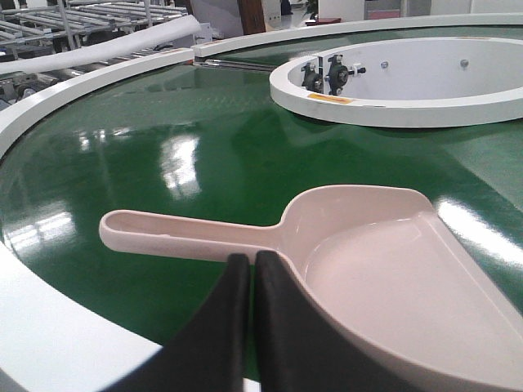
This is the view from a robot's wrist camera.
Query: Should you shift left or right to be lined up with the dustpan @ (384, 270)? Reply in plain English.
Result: Relative to the end effector, the dustpan @ (384, 270) falls on the right.
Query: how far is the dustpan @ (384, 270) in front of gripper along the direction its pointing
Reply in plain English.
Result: The approach-axis offset between the TCP and the dustpan @ (384, 270) is 0.182 metres.
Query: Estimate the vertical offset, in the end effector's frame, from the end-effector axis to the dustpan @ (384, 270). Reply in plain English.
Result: The gripper's vertical error to the dustpan @ (384, 270), expressed in its own frame, is 0.124 metres down.
